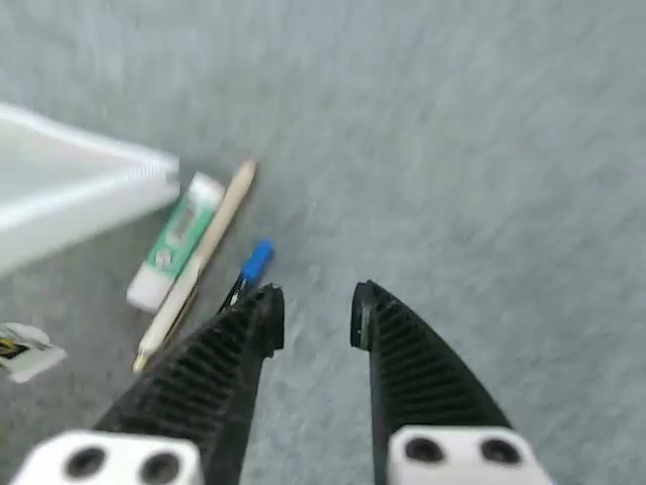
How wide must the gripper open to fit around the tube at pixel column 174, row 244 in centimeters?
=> around 2.1cm
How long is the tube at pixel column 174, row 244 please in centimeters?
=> around 8.4cm
